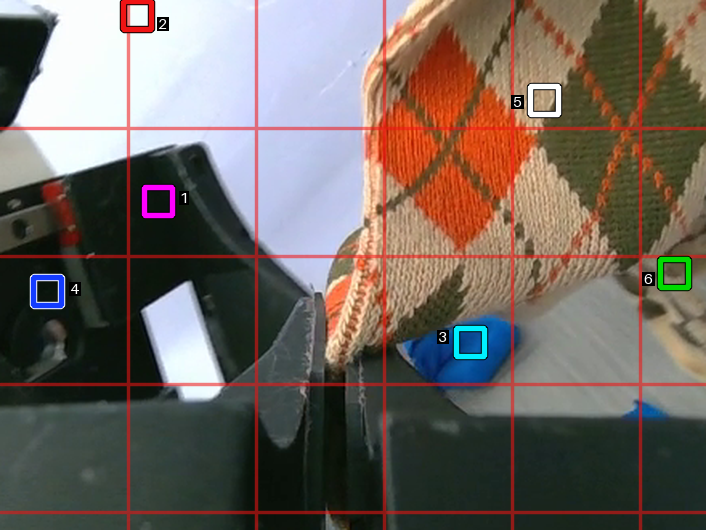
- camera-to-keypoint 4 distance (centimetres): 19.2
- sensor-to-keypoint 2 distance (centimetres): 50.6
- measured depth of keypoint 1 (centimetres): 22.1
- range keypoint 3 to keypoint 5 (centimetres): 41.0
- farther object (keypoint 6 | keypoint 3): keypoint 3
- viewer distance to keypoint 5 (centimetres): 11.2
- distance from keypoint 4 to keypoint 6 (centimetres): 29.0
